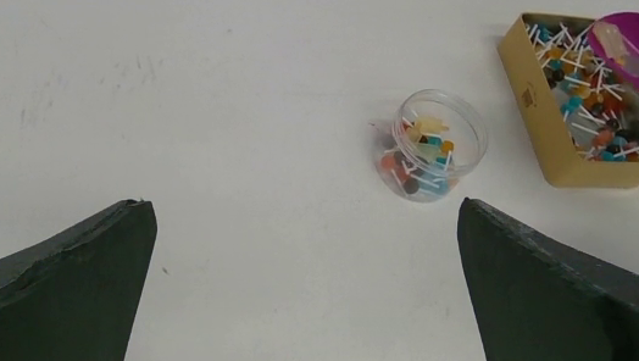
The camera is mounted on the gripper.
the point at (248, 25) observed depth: 21.5 inches
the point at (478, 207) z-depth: 5.3 inches
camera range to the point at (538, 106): 21.2 inches
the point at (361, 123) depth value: 20.3 inches
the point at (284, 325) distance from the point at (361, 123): 8.2 inches
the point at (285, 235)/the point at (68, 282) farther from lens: the point at (285, 235)
